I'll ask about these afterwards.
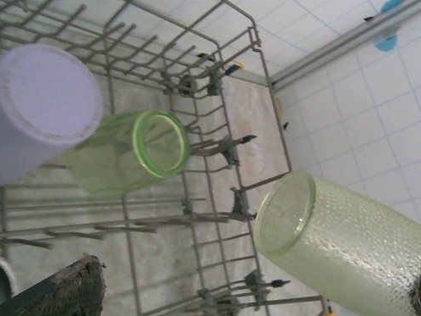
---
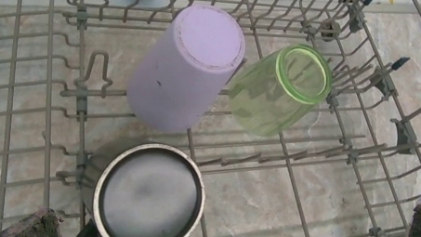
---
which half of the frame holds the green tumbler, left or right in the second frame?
right
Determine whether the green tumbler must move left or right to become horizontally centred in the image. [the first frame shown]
right
